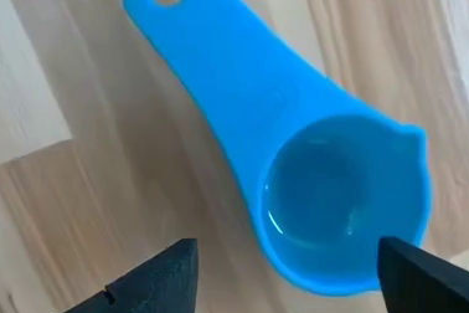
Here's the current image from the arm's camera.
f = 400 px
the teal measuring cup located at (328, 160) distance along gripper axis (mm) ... 63
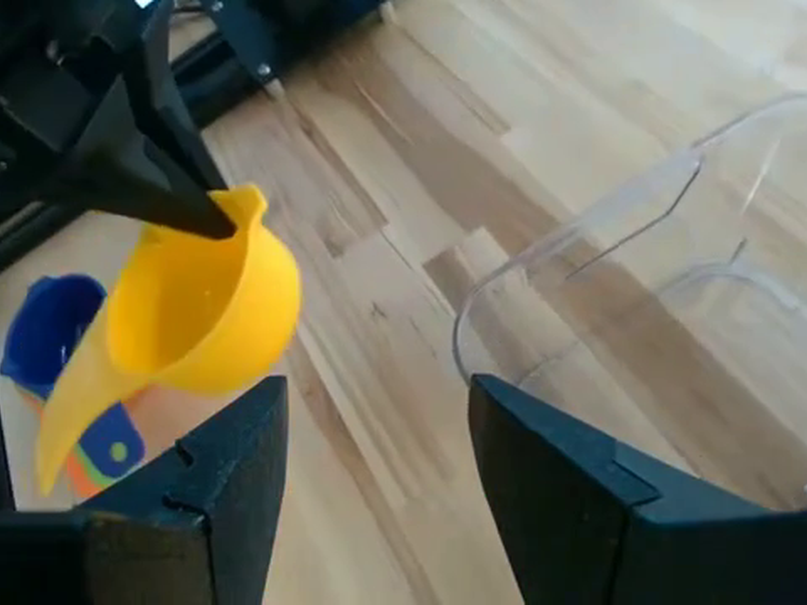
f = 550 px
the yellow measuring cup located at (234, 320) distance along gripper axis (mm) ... 62
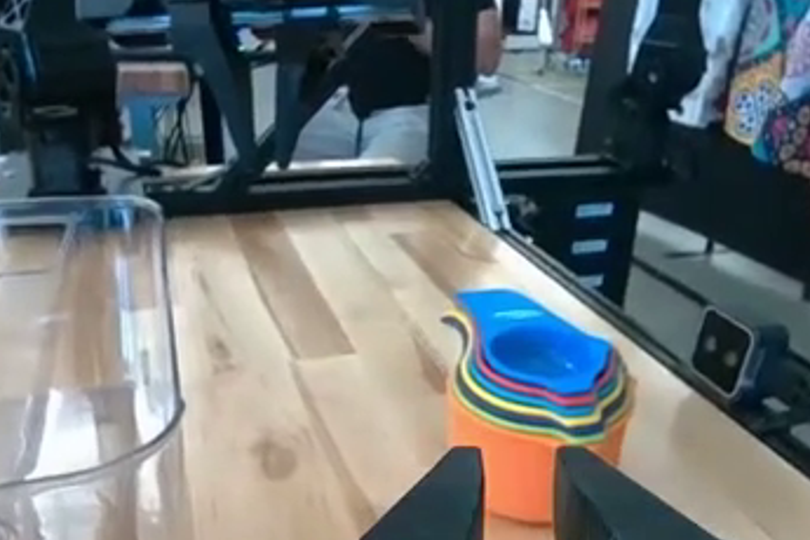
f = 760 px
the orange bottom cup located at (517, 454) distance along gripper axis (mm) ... 190
